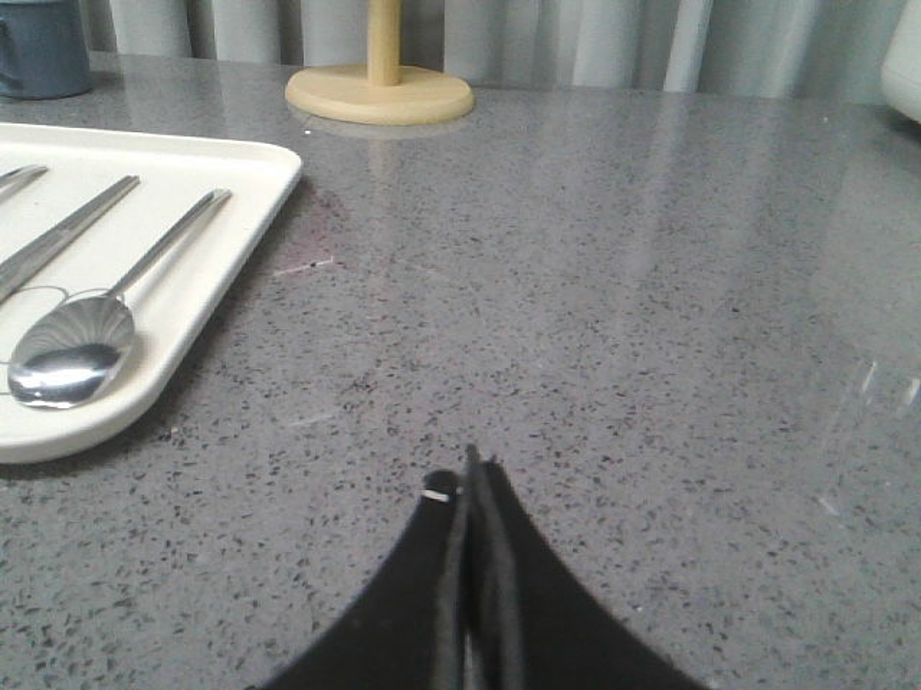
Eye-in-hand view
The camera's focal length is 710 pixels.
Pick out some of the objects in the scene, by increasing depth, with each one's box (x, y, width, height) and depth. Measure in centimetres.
metal spoon: [7, 190, 223, 218], 23.5 cm
white tray: [0, 124, 301, 340], 28.3 cm
dark blue mug: [0, 0, 92, 99], 49.4 cm
wooden paper towel holder: [285, 0, 188, 125], 54.4 cm

